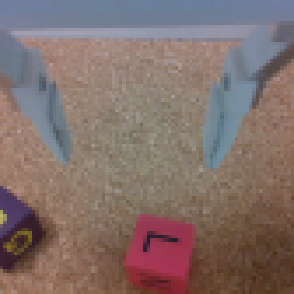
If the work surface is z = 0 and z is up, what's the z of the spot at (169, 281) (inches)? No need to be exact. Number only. 1
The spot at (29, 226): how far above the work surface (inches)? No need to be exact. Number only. 1
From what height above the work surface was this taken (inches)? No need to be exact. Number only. 9
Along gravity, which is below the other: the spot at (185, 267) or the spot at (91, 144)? spot at (91, 144)
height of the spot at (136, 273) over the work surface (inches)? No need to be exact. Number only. 1
